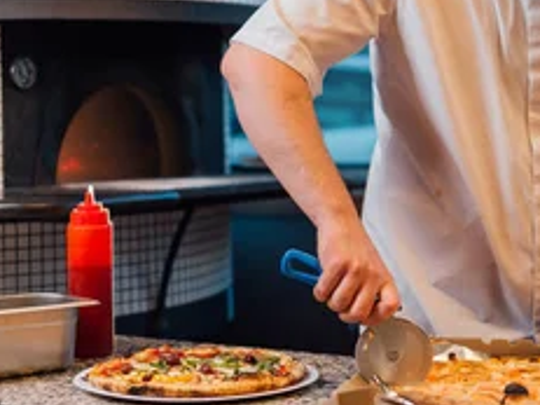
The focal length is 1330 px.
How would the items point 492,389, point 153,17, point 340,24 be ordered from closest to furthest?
1. point 492,389
2. point 340,24
3. point 153,17

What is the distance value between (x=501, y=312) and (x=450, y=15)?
1.65 ft

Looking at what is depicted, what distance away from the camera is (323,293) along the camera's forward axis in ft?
5.41

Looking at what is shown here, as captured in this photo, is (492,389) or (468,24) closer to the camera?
(492,389)

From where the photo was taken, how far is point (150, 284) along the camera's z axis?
136 inches

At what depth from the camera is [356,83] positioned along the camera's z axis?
14.8 feet

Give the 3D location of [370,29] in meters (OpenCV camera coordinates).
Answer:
(0.16, -0.27, 2.06)

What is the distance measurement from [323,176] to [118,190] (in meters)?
1.26

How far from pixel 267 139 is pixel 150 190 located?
1.13 meters

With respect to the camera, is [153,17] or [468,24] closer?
[468,24]

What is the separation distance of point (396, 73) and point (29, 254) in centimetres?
136

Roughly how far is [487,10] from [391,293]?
0.66 m

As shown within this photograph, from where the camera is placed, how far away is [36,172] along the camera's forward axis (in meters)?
3.22

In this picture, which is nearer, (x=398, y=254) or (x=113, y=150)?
(x=398, y=254)

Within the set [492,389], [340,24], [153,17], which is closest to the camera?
[492,389]

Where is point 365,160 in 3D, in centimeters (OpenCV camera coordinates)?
(32, -14, 440)

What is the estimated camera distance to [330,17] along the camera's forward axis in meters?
2.00

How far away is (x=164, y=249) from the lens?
3.50 metres

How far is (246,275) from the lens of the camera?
15.1 ft

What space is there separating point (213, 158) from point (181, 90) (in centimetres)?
26

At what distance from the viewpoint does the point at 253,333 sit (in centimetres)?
456

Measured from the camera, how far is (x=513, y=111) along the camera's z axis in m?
2.12

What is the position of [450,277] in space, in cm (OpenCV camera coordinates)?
(30, 12, 221)
